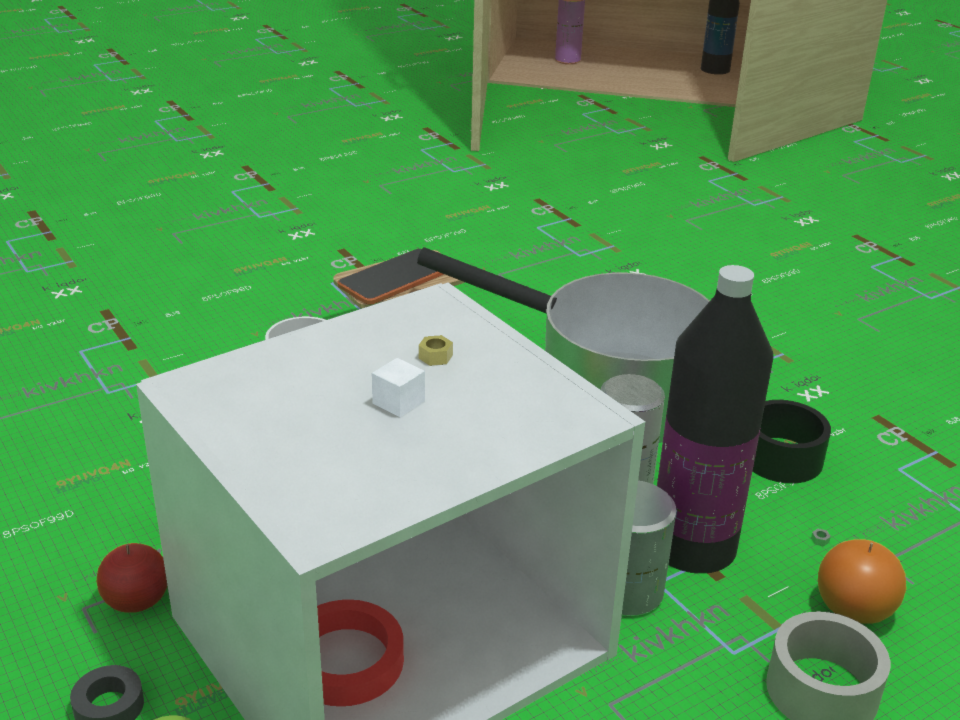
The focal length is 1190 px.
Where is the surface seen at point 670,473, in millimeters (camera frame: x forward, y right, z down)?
(1126, 181, 108)

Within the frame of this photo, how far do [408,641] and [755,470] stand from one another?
456 millimetres

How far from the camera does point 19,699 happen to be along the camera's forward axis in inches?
39.85

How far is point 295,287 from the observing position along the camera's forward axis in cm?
162.9

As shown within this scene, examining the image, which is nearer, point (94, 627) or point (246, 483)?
point (246, 483)

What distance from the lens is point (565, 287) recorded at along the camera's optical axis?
4.639ft

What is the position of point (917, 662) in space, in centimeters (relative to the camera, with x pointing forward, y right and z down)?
(107.4, 39.6, 27.4)

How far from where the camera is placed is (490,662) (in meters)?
1.046

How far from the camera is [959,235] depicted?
1.818 metres

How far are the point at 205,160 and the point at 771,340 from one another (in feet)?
3.275

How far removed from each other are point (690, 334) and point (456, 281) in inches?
19.45

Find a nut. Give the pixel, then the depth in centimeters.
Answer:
[820, 537], 120.3 centimeters

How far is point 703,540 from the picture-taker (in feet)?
3.748

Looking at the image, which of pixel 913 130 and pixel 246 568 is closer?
pixel 246 568

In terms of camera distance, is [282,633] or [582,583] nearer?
[282,633]

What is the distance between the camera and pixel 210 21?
8.645 ft

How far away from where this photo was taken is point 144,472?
1.278 metres

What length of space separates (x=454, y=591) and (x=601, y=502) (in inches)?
7.94
